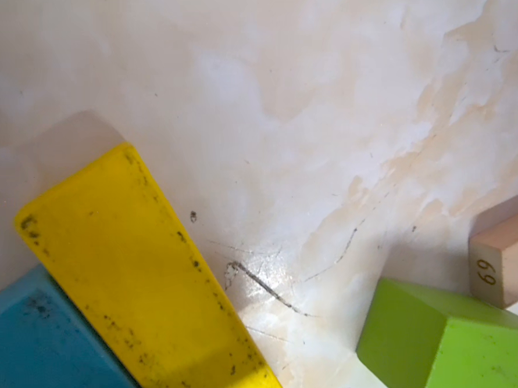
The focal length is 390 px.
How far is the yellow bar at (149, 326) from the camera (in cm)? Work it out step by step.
Actual size ≈ 2.9 cm
Opposite edges: (112, 351), (217, 281)
Apparent size = sqrt((217 - 112)^2 + (351 - 281)^2) = 126 px
Depth = focal length * actual size / apparent size = 390 * 2.9 / 126 = 9.0 cm
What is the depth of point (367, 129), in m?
0.127
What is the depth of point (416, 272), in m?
0.148
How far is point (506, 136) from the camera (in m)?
0.154
